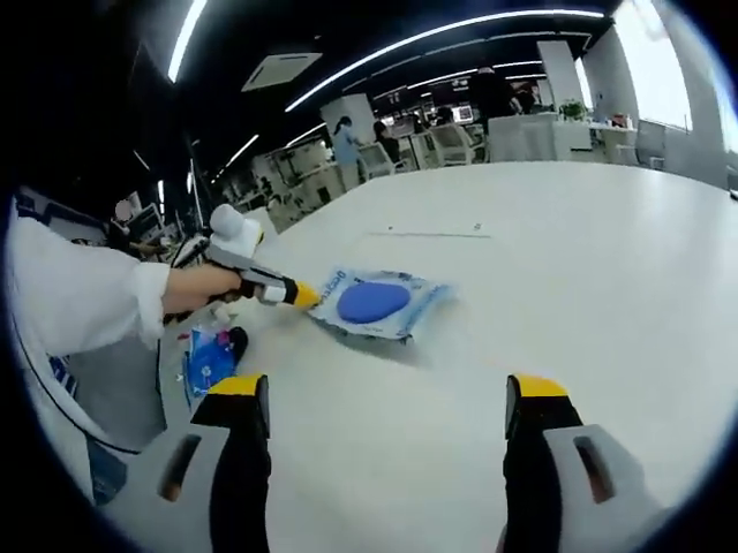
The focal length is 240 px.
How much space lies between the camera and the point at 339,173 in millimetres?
4203

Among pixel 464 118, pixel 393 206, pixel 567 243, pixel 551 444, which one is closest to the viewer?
pixel 551 444

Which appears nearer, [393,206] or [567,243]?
[567,243]

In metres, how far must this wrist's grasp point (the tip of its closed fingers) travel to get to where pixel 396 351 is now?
0.125

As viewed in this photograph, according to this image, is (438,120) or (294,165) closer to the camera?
(438,120)

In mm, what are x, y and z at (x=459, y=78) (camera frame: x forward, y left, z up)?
(2452, -1058, 2583)

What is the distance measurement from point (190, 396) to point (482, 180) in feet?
2.843

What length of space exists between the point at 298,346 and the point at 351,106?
5.836 meters

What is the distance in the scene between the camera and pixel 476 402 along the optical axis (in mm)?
170

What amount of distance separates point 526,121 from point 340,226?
1.313 metres

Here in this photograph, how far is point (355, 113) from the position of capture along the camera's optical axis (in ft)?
15.627

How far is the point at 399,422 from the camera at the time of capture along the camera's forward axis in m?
0.177

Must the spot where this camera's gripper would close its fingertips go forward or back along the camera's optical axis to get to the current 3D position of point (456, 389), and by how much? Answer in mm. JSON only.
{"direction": "forward", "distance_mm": 60}

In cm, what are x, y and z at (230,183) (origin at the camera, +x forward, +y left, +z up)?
(464.6, 354.5, 197.4)

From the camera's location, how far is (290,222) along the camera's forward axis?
14.797 feet

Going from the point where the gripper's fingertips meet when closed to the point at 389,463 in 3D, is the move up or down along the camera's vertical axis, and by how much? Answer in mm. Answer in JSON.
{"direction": "down", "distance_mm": 99}

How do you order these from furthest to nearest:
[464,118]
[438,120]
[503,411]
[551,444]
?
1. [464,118]
2. [438,120]
3. [503,411]
4. [551,444]

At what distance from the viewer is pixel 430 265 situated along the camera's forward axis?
0.368 m

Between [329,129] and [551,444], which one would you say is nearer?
[551,444]

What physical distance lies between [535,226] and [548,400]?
37.9 centimetres

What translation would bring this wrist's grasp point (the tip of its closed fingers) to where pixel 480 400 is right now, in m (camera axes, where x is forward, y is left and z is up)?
(0.043, -0.071, -0.055)

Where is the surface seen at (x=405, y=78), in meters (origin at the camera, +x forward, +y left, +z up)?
(4.246, -0.526, 4.260)

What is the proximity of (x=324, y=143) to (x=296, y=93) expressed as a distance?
1.427m

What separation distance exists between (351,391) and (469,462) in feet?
0.441

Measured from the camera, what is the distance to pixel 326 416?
20.0cm

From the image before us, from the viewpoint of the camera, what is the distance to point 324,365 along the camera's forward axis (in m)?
0.261

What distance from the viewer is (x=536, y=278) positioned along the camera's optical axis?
10.36 inches
